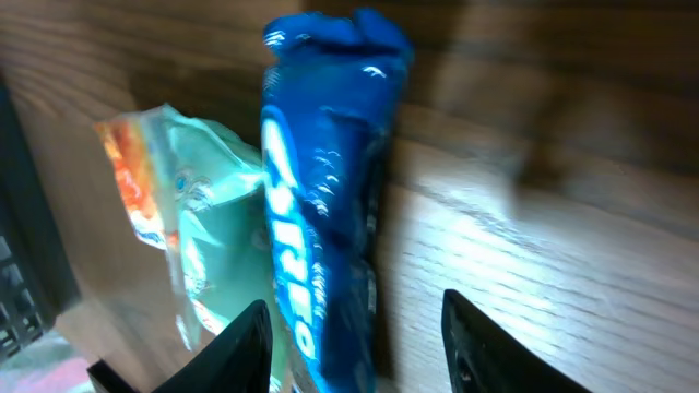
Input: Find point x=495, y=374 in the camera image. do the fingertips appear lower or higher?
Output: higher
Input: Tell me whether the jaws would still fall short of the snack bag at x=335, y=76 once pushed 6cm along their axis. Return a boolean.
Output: false
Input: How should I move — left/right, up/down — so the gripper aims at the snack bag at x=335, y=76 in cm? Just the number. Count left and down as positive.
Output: [0.3, -6.0]
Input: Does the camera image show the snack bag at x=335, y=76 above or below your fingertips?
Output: above
